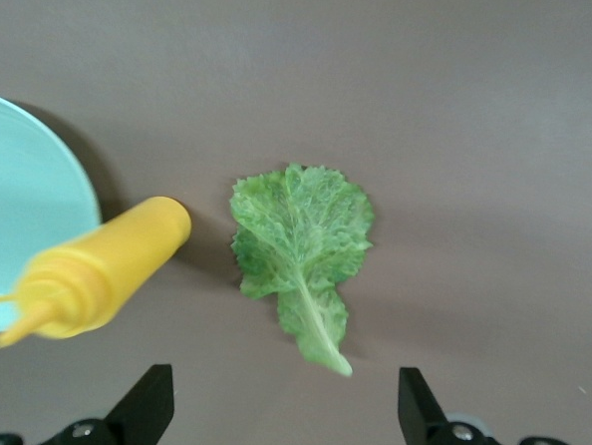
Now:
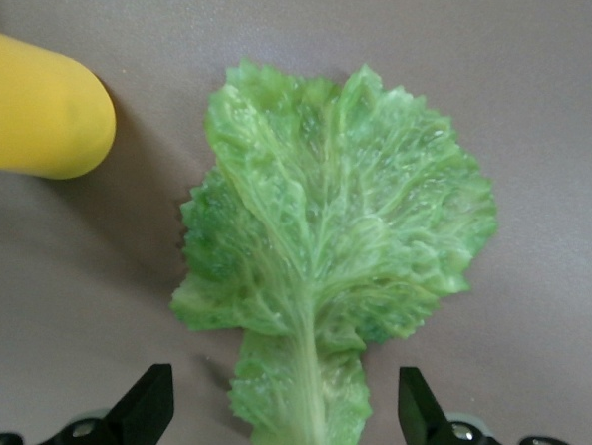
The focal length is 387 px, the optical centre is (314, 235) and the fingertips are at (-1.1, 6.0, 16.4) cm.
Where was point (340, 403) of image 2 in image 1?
[329, 314]
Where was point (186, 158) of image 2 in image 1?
[226, 222]
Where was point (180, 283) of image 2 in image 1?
[242, 280]
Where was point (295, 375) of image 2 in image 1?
[304, 307]
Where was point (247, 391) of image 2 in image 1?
[286, 319]
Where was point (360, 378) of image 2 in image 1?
[338, 299]
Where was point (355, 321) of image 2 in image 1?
[327, 274]
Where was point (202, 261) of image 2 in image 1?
[248, 267]
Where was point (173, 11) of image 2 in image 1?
[200, 160]
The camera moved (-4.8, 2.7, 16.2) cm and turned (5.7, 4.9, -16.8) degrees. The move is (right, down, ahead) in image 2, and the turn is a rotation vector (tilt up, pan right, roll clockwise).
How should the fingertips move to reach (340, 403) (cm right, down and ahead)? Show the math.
In image 1: (329, 314)
Lens distortion: small
Without the rotation = (329, 314) rotated by (-5.7, -4.9, 16.8) degrees = (266, 351)
Shift in x = 266 - 340 = -74 px
Pixels from centre = 266 - 314 = -48 px
Depth = (focal length * move right - pixels from centre * move ahead) / shift = (387 * (-4.8) - (-48) * 16.2) / (-74) = (-1857.6 - (-777.6)) / (-74) = -1080 / (-74) = 14.6 cm
Right of the camera = (x - centre x) * depth / focal length = (340 - 314) * 14.6 / 387 = 1.0 cm
Down from the camera = (y - centre y) * depth / focal length = (403 - 235) * 14.6 / 387 = 6.3 cm
From the fingertips = (right, down, depth) - fingertips = (1.0, 6.3, 14.6) - (-1.1, 6.0, 16.4) = (2.1, 0.3, -1.8) cm
If I closed now, would that point be between the fingertips? maybe
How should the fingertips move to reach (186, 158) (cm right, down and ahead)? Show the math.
In image 1: (226, 222)
Lens distortion: small
Without the rotation = (226, 222) rotated by (-5.7, -4.9, 16.8) degrees = (193, 230)
Shift in y = 230 - 158 = 72 px
Pixels from centre = 230 - 235 = -5 px
Depth = (focal length * move down - pixels from centre * move ahead) / shift = (387 * 2.7 - (-5) * 16.2) / 72 = (1044.9 - (-81)) / 72 = 1125.9 / 72 = 15.6 cm
Right of the camera = (x - centre x) * depth / focal length = (186 - 314) * 15.6 / 387 = -5.2 cm
Down from the camera = (y - centre y) * depth / focal length = (158 - 235) * 15.6 / 387 = -3.1 cm
From the fingertips = (right, down, depth) - fingertips = (-5.2, -3.1, 15.6) - (-1.1, 6.0, 16.4) = (-4.1, -9.1, -0.8) cm
If I closed now, would that point be between the fingertips? no
